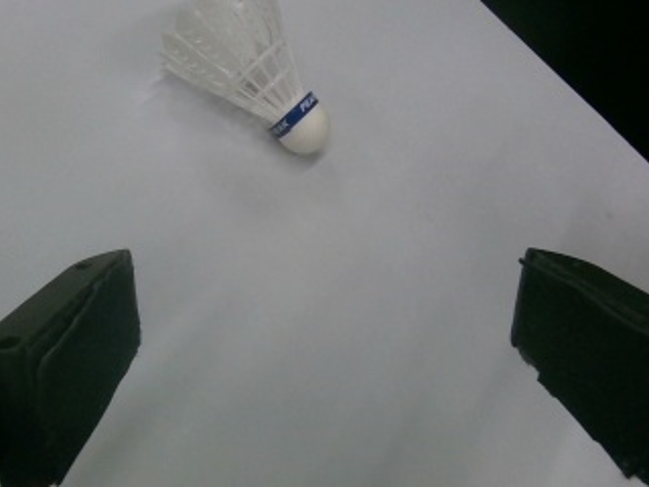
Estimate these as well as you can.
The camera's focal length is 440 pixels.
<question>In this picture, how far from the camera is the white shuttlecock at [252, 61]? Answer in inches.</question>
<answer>7.2</answer>
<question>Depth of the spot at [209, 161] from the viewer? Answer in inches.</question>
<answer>7.7</answer>
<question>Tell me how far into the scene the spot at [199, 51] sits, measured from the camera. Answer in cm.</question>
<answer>17.3</answer>
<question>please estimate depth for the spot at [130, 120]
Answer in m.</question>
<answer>0.186</answer>
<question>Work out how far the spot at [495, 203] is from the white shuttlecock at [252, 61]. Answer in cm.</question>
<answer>16.1</answer>
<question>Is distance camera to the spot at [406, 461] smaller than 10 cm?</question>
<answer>no</answer>
